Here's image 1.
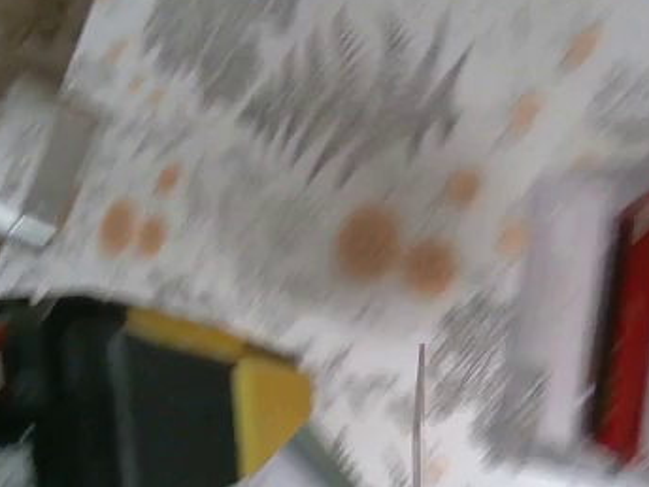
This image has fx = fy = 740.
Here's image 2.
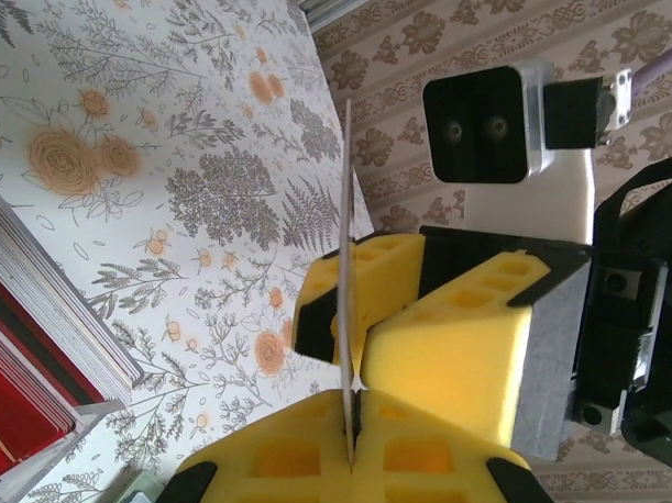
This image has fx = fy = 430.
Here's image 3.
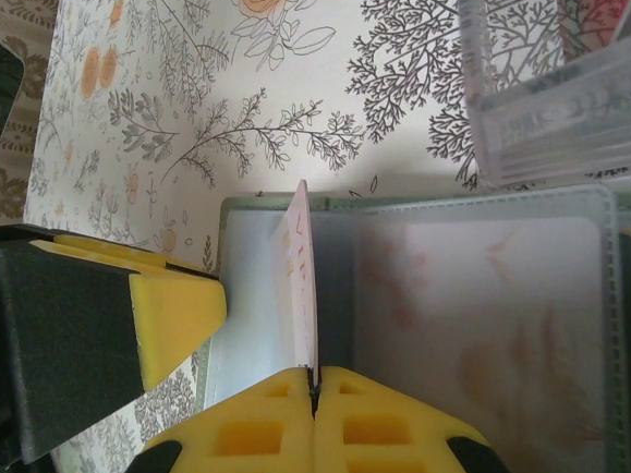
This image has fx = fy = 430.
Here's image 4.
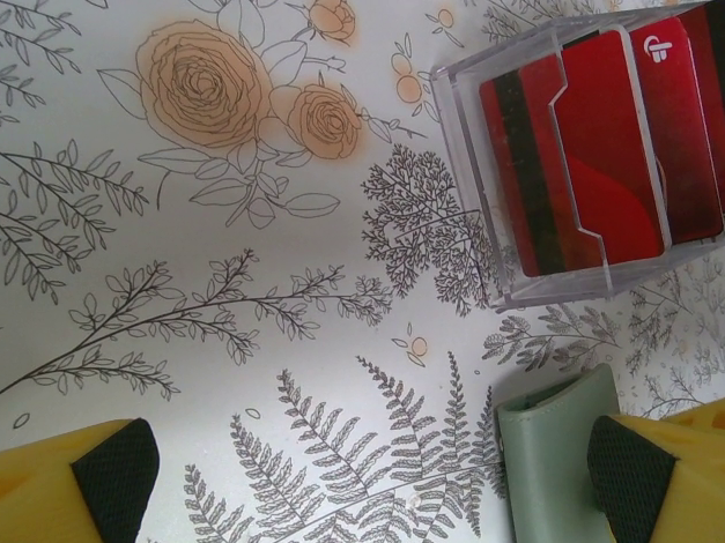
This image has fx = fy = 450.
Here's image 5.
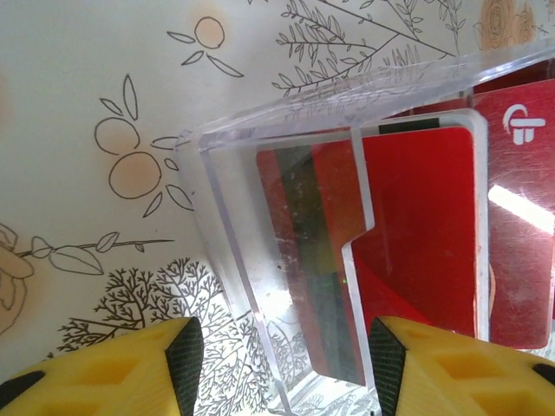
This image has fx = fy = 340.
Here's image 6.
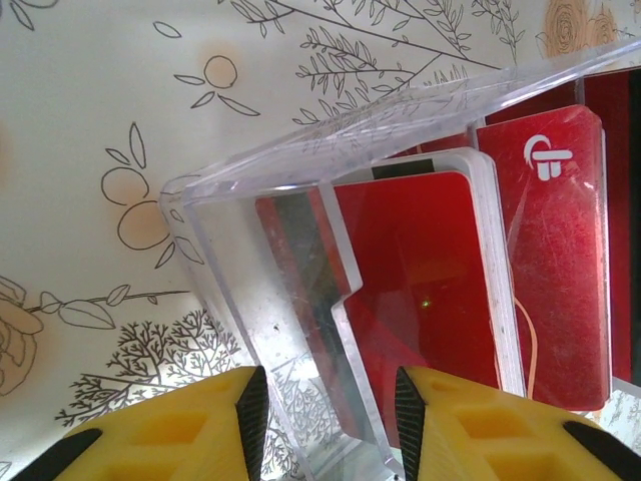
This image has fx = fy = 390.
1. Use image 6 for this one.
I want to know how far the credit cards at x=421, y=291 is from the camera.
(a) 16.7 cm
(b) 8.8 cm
(b)
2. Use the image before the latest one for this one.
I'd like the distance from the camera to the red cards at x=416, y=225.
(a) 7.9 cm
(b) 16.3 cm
(a)
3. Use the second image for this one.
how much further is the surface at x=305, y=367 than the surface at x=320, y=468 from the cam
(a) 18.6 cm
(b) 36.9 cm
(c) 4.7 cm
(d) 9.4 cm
(b)
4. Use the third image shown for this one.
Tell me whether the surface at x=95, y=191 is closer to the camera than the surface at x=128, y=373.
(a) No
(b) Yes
(a)
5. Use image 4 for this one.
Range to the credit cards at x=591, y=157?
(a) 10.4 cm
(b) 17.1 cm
(b)
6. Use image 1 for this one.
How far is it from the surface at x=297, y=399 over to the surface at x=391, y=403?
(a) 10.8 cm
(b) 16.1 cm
(a)
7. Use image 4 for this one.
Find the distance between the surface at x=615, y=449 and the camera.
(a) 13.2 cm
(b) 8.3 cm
(b)
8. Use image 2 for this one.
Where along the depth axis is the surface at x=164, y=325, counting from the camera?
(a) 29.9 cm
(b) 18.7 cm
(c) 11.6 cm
(a)
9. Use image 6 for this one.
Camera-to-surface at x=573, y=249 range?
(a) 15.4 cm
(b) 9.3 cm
(b)
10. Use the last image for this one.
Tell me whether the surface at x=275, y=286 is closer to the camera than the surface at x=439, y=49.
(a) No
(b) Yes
(b)
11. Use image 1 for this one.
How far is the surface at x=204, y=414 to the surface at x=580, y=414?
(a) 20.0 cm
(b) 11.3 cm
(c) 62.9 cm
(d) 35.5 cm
(b)
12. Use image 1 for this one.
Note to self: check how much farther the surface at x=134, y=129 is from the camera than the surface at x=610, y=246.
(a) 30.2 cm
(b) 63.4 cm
(a)
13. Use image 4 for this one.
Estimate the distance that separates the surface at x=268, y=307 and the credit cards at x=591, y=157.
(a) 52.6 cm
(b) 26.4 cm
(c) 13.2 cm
(c)
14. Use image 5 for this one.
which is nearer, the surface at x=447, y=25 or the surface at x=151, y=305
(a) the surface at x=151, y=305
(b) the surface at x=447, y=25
(a)
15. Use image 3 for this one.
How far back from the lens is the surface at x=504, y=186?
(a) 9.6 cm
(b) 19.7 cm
(a)
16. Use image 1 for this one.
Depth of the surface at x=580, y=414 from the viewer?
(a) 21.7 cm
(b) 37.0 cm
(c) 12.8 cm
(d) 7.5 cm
(a)
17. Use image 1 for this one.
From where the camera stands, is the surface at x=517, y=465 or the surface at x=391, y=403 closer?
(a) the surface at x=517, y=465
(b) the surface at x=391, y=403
(a)
